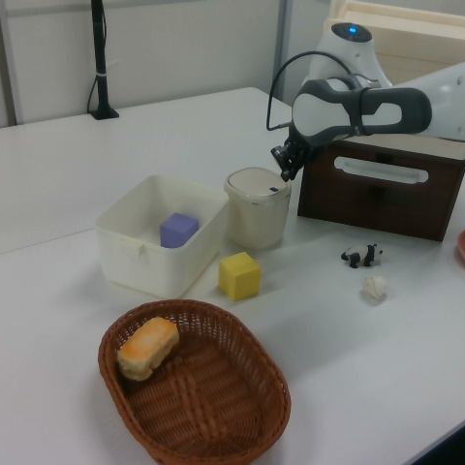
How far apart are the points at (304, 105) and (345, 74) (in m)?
0.116
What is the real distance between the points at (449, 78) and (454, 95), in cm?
2.5
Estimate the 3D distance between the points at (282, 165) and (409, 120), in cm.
40.7
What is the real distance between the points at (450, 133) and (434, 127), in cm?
2.3
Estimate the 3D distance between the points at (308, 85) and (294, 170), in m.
0.324
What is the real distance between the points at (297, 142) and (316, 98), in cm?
23.6
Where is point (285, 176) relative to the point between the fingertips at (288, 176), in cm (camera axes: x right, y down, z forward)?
-0.7, 0.2, -2.0
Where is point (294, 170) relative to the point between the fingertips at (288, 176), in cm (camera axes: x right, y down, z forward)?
1.2, -1.3, -1.3
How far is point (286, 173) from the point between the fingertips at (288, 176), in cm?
2.8
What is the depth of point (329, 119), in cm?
88.2
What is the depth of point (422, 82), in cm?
77.7
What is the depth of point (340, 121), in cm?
86.9
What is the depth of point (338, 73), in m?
0.972
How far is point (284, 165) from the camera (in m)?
1.162
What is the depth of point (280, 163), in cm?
114.9
